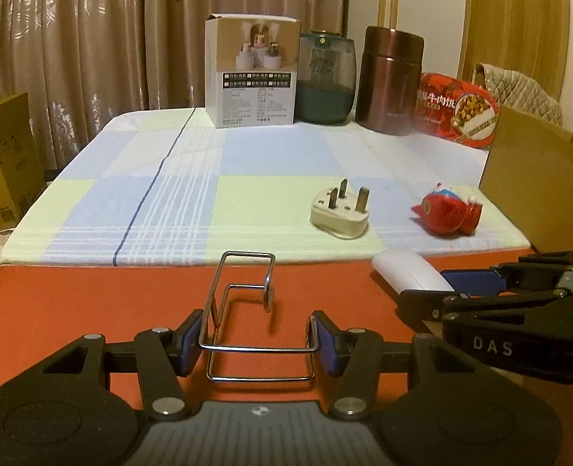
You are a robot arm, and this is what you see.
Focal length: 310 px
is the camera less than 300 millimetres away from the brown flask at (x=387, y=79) no
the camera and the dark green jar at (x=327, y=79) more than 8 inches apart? yes
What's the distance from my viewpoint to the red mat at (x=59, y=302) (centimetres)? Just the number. 17.4
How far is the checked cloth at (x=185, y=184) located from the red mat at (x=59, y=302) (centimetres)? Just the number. 18.1
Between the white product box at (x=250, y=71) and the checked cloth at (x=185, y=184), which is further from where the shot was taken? white product box
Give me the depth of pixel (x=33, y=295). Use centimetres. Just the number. 17.3
